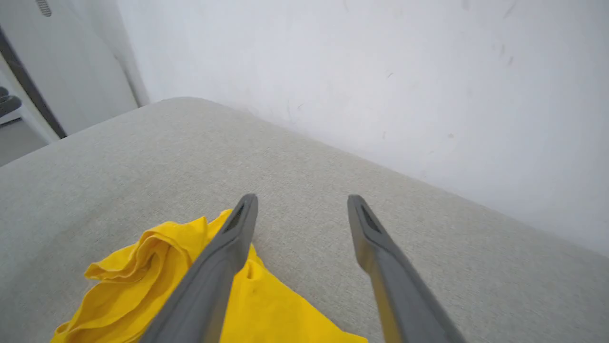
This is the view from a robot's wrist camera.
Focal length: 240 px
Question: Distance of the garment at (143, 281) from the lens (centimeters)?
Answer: approx. 19 centimeters

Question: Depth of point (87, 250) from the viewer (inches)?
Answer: approx. 10 inches

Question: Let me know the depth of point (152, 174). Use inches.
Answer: approx. 14 inches

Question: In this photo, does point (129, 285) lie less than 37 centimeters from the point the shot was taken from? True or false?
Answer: true

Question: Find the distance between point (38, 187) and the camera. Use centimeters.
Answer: approx. 31 centimeters

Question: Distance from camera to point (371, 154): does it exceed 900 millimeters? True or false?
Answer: false

